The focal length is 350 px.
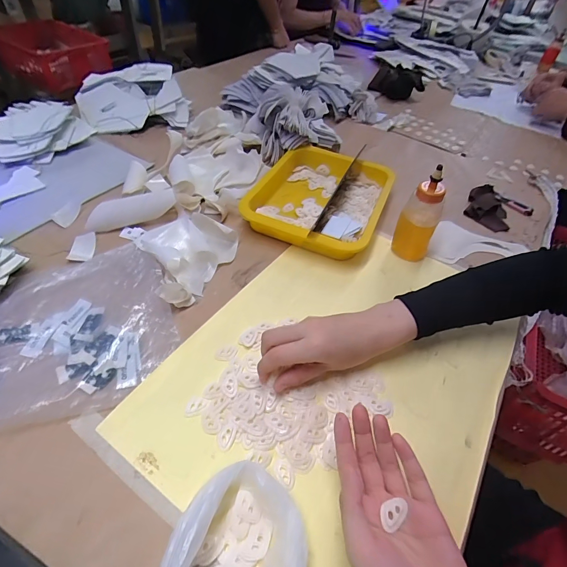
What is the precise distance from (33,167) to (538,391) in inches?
38.14

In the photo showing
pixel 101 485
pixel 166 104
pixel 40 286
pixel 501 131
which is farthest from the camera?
pixel 501 131

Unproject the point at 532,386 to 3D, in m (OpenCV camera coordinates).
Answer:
(0.454, 0.188, 0.643)

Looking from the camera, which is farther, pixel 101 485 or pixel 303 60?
pixel 303 60

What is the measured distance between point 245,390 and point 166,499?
11.4 centimetres

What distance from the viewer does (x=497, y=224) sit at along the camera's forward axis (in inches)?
23.06

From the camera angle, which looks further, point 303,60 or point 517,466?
point 517,466

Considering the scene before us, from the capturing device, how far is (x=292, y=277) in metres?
0.470

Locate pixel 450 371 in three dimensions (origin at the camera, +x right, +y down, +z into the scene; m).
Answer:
(0.187, 0.098, 0.395)

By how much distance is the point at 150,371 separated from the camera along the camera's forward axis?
1.197ft

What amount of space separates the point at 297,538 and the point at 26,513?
21.8 centimetres

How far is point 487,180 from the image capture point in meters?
0.677

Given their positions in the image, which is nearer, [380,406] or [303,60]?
[380,406]

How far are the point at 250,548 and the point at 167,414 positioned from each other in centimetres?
13.5

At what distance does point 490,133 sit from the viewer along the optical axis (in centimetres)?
91.6

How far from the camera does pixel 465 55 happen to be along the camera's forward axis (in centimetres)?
132.4

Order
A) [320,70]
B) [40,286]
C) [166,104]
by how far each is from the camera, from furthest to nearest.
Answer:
[320,70] → [166,104] → [40,286]

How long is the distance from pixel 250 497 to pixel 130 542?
0.317 feet

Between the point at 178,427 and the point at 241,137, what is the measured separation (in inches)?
21.14

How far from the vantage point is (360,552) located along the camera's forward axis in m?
0.235

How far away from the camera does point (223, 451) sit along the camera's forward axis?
1.066ft

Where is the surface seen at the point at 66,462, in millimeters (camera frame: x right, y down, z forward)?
(-190, 157, 309)

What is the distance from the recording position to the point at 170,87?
71.0 cm
